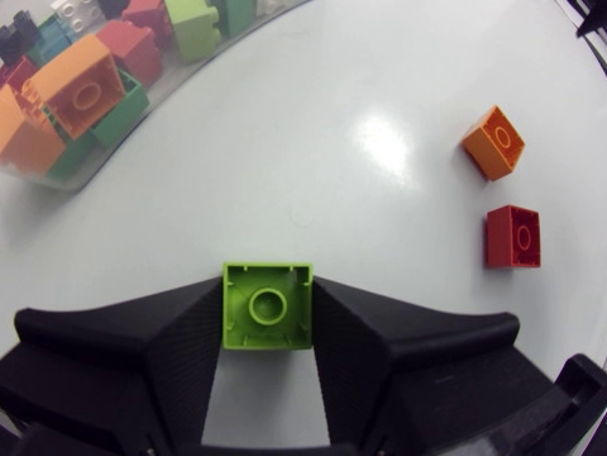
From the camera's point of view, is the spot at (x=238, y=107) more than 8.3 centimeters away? Yes.
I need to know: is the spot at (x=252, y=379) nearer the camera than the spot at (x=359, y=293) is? No.
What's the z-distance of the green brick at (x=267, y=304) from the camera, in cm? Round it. The camera depth at the green brick at (x=267, y=304) is 10 centimeters.
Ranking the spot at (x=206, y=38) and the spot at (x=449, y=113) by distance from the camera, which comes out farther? Between the spot at (x=206, y=38) and the spot at (x=449, y=113), the one lying at greater depth is the spot at (x=449, y=113).
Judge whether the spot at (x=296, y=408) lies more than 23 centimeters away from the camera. No.
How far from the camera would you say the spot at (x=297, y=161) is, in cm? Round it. Seen from the camera, the spot at (x=297, y=161) lies at a depth of 13 centimeters.
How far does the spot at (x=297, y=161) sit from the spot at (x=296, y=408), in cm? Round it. From the spot at (x=296, y=408) to the spot at (x=297, y=161) it is 11 centimeters.
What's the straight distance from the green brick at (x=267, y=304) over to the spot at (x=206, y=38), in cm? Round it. Taking depth into account, the green brick at (x=267, y=304) and the spot at (x=206, y=38) are 12 centimeters apart.
